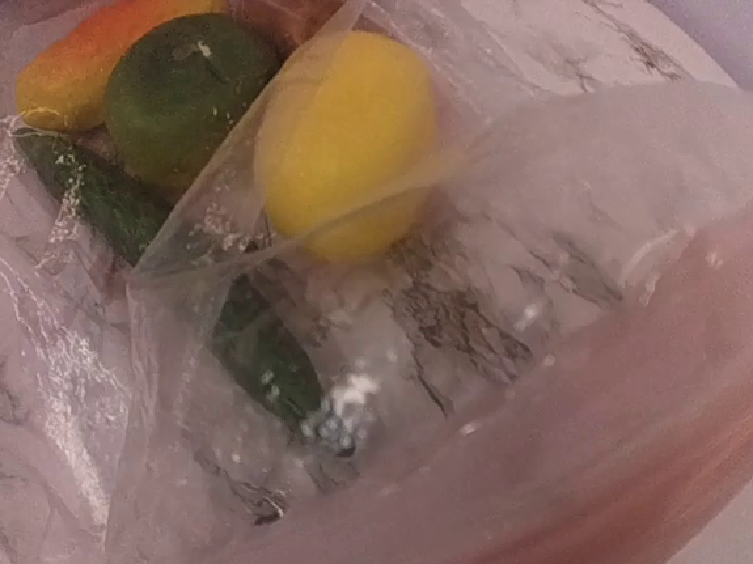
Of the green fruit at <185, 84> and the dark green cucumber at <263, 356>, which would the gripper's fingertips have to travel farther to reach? the green fruit
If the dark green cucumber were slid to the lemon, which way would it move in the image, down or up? up
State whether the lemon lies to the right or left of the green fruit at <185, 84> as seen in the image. right
